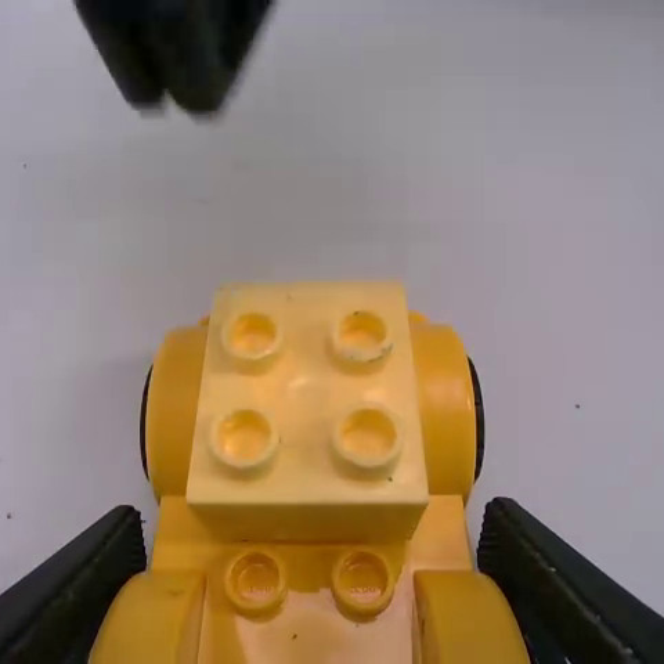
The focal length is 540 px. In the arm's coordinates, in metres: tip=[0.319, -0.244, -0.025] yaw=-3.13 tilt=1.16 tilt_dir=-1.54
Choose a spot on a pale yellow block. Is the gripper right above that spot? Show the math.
Pale yellow block: pixel (309, 394)
Going straight down, the gripper lands at: (312, 533)
Error right in the picture ≈ 0.001 m
Error up in the picture ≈ 0.011 m
Picture right, in the arm's axes = (cos(yaw), sin(yaw)) = (cos(-3.13), sin(-3.13)) = (-1.000, -0.012)
Picture up, in the arm's axes = (-sin(yaw), cos(yaw)) = (0.012, -1.000)
Move = error right × picture right + error up × picture up = 0.001 × (-1.000, -0.012) + 0.011 × (0.012, -1.000) = (-0.001, -0.011) m
New position = tip + move = (0.319, -0.244) + (-0.001, -0.011) = (0.318, -0.255) m
Length of the move = √((-0.001)² + (-0.011)²) = 0.011 m
Lined up (within 0.02 m)? 0.011 < 0.02, so yes
